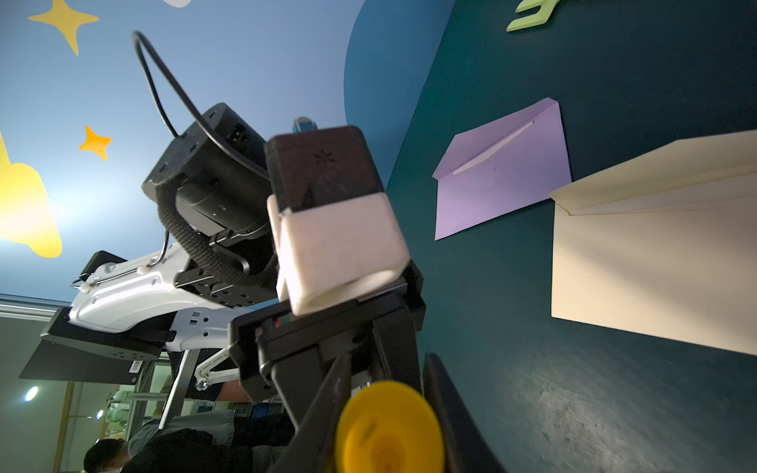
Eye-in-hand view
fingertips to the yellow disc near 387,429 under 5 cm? yes
